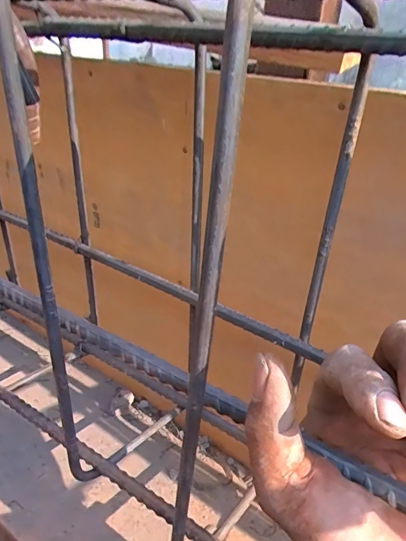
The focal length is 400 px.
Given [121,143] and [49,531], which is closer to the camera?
[49,531]

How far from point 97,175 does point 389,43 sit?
1.058ft

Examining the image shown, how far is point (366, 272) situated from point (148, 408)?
1.167 ft

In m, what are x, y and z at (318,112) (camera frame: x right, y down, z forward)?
(0.083, -0.111, 0.295)

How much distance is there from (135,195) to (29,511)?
0.343 metres

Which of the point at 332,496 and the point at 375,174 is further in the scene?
the point at 375,174

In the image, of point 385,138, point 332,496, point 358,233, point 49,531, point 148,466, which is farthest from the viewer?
point 148,466

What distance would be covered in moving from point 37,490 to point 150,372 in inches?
11.49

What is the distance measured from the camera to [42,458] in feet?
1.466

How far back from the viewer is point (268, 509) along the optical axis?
0.158 meters

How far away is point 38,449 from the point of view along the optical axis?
459 millimetres

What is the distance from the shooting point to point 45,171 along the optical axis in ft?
1.705

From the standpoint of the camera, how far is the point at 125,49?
31.9 cm

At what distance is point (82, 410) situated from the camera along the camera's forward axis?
20.21 inches

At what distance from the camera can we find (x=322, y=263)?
11.26 inches

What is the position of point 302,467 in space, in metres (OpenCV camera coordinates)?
(0.042, 0.084, 0.159)

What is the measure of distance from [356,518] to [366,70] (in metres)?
0.233

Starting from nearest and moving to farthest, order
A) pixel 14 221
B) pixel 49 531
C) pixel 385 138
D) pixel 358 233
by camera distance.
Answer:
pixel 385 138 → pixel 358 233 → pixel 49 531 → pixel 14 221

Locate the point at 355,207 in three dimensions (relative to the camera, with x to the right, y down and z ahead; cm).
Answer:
(10.9, -4.3, 28.5)

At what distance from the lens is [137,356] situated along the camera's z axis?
0.767 ft

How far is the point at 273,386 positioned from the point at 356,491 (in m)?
0.056

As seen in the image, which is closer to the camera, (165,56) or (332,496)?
(332,496)

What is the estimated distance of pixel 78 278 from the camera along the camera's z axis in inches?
24.22
